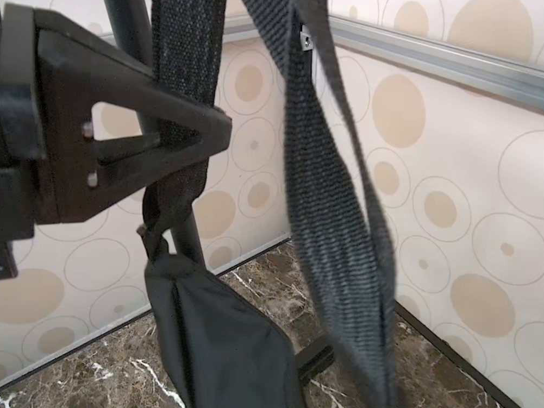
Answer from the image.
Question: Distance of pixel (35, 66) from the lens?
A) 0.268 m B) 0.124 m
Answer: B

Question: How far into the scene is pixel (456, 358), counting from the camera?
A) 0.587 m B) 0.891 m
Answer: A

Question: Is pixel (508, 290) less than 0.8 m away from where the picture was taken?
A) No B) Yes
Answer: B

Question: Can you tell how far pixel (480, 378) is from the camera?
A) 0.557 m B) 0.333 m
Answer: A

